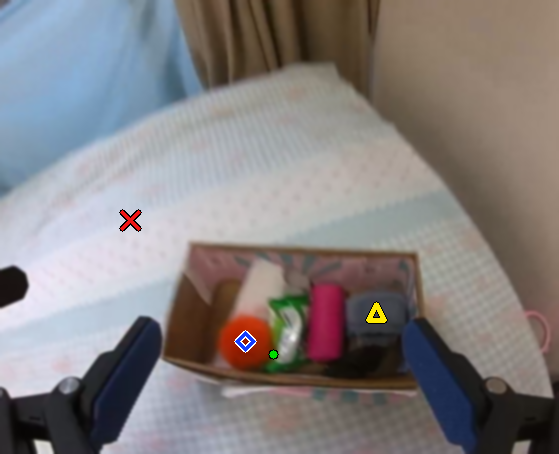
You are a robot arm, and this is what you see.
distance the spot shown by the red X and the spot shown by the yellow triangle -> 513 mm.
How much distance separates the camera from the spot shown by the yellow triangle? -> 341 mm.
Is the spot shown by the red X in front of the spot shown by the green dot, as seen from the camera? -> No.
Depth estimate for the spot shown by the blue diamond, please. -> 364 mm.
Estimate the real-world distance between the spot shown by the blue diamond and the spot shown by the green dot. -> 38 mm.
